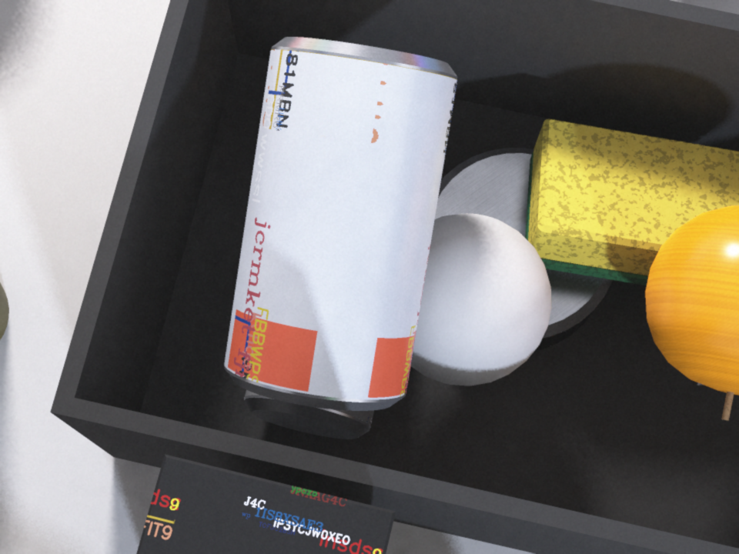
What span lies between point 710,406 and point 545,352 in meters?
0.07

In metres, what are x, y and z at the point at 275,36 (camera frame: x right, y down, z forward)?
(-0.042, -0.107, 0.584)

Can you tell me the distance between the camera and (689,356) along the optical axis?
1.516 feet

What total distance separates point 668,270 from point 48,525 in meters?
0.28

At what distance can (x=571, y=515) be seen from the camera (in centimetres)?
44.1

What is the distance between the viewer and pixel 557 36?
52.4cm

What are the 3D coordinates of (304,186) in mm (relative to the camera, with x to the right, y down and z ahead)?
(-22, -30, 435)

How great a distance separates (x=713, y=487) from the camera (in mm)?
560

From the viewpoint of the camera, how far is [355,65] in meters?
0.43

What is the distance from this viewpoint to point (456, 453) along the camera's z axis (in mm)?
563

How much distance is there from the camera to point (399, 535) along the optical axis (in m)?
0.56

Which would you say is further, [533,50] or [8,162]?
[8,162]

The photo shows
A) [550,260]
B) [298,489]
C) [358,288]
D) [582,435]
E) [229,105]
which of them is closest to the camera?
[298,489]

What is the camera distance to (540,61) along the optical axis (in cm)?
54.9

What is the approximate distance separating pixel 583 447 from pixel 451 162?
0.14 meters

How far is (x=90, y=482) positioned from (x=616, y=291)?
0.24 meters

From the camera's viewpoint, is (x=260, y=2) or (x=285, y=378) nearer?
(x=285, y=378)

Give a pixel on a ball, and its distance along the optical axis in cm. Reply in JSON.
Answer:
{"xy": [479, 302], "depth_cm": 47.8}
